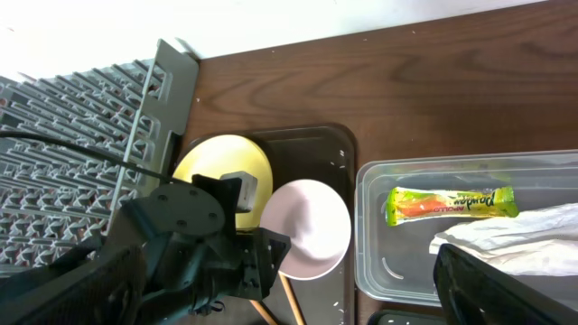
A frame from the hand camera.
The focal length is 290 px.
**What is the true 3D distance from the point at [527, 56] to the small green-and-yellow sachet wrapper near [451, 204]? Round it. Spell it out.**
nine inches

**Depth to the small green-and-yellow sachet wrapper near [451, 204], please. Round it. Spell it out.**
thirteen inches

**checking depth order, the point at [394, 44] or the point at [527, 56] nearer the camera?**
the point at [527, 56]

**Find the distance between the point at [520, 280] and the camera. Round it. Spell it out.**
twelve inches

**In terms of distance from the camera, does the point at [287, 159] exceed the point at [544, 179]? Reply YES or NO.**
YES

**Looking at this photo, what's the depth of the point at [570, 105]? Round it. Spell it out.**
fourteen inches

